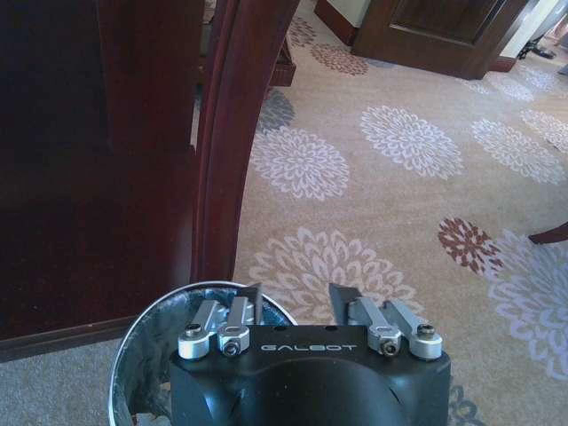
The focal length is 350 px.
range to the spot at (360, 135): 128 centimeters.
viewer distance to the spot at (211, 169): 47 centimeters.
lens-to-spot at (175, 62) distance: 69 centimeters.
